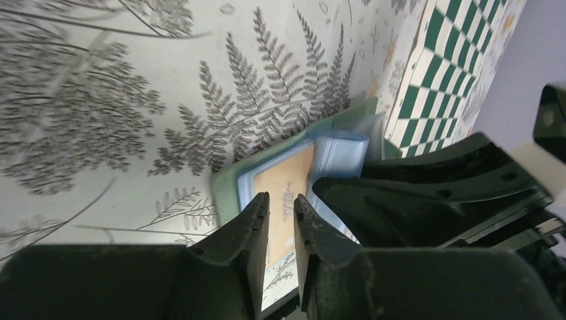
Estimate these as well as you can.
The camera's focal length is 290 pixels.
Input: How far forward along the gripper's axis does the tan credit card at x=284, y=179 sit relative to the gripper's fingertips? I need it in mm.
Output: around 28 mm
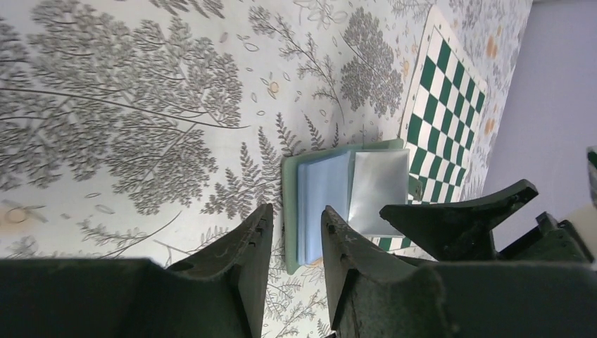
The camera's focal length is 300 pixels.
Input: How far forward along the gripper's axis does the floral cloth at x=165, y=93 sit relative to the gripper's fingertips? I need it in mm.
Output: around 56 mm
